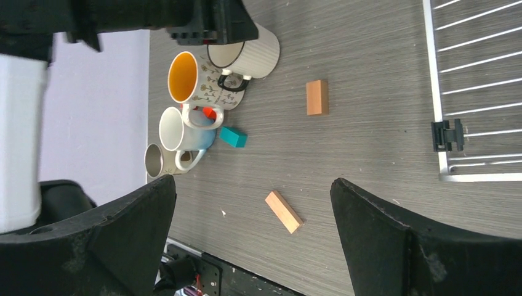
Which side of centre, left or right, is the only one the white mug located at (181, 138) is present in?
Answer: left
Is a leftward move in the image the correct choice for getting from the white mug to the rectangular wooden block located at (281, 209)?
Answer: no
